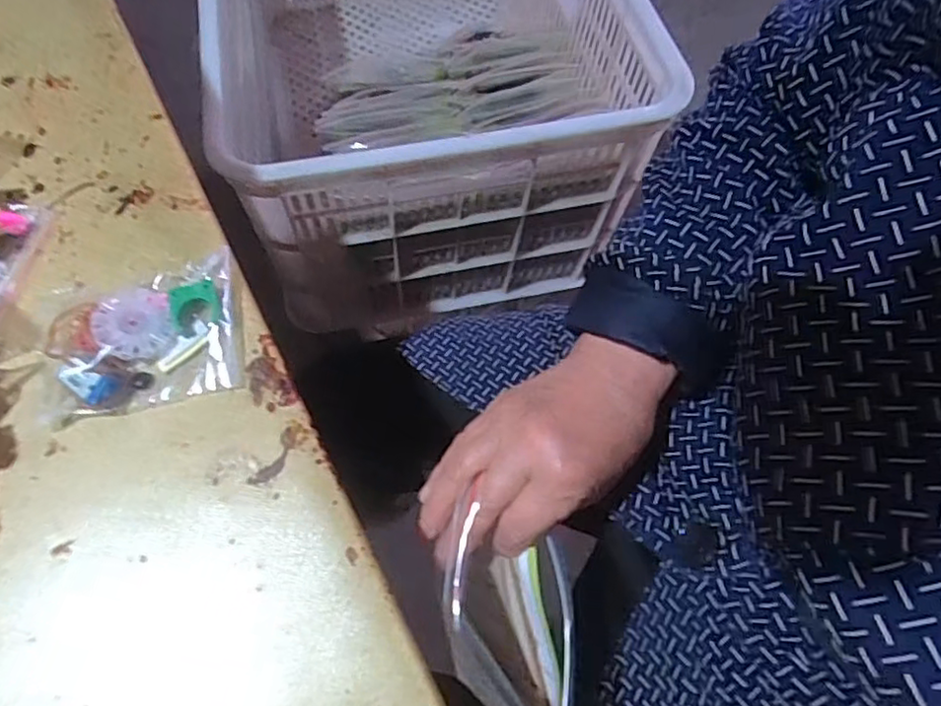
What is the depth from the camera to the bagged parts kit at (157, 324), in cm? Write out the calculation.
Edge pixels: (46, 353), (240, 309)
Physical size parallel to the image plane ≈ 10.4 cm
Size in pixels = sqrt((240 - 46)^2 + (353 - 309)^2) = 199 px
Focal length ≈ 640 px
Distance from the camera = focal length * physical size / size in pixels = 640 * 10.4 / 199 = 33.4 cm
